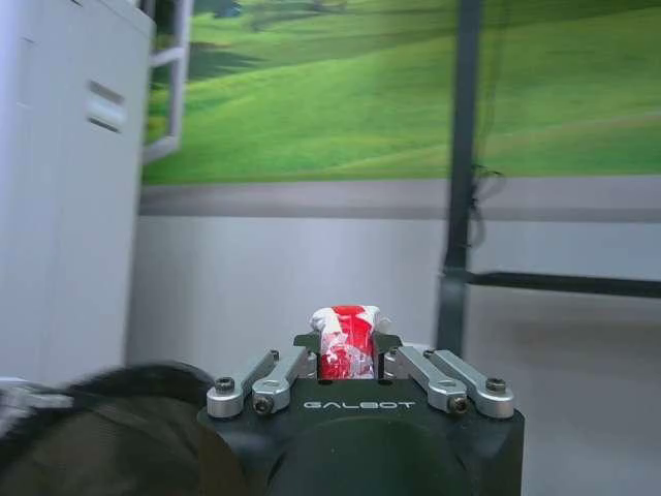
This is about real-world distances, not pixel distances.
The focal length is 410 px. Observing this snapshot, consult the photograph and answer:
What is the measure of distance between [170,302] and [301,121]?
0.575 meters

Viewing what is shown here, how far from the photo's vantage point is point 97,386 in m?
0.404

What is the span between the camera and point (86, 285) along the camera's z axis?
2.331ft

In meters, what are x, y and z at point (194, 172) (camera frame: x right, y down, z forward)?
(-0.344, -0.208, 1.062)

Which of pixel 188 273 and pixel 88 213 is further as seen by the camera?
pixel 188 273

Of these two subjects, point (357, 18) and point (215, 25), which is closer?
point (357, 18)

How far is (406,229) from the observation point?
849mm

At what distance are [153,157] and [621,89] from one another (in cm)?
108.3

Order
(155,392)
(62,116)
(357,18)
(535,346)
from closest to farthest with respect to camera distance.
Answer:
(155,392), (62,116), (535,346), (357,18)

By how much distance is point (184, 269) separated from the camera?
1.055 meters

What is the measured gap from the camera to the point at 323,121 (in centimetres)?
93.4

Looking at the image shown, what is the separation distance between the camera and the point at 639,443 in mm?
679

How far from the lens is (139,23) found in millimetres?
790

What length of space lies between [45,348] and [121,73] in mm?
507

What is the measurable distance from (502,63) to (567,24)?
12.7 centimetres

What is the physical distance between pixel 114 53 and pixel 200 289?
55.4cm

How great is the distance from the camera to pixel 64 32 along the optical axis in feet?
2.121

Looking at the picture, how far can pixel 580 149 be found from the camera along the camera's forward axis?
2.421ft

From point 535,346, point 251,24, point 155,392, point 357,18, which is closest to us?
point 155,392

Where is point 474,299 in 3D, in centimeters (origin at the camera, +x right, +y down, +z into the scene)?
(29.2, 9.5, 79.1)

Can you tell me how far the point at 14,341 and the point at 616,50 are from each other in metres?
1.118

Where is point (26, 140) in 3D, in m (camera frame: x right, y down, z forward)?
(-0.447, -0.166, 0.600)

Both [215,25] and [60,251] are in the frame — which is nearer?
[60,251]
